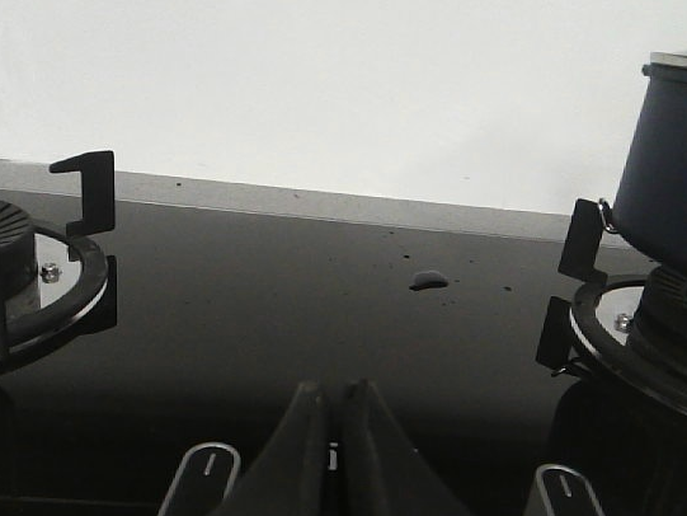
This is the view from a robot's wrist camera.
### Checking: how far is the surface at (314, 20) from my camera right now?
0.513m

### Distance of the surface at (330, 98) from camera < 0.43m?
no

